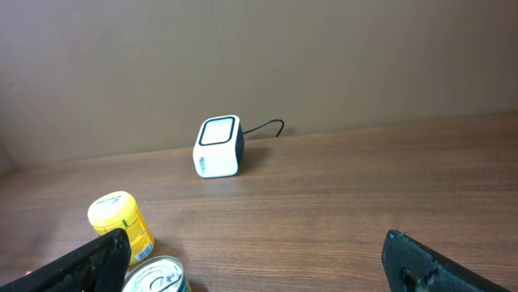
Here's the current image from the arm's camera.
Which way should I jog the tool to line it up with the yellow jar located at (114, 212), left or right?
left
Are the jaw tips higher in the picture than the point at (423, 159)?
no
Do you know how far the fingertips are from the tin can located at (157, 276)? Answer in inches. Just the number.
10.0
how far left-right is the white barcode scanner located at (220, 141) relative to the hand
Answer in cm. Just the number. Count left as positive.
+7.5
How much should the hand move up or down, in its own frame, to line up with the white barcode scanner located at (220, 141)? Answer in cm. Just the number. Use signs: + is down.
+14.1
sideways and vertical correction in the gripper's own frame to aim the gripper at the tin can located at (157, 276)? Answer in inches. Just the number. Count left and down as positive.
[+4.4, +7.3]
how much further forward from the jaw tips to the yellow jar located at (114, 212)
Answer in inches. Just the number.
7.6
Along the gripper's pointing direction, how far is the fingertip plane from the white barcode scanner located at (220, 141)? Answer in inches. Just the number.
16.1
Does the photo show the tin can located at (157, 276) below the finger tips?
yes
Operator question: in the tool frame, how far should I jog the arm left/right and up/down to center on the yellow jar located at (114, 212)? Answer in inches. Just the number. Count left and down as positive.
[+7.2, +5.7]
